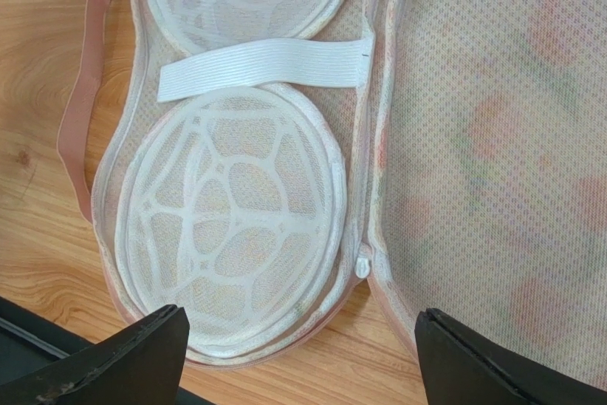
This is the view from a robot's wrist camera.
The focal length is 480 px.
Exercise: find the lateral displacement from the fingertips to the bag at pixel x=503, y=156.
Right 9 centimetres
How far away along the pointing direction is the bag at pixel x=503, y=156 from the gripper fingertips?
9 centimetres
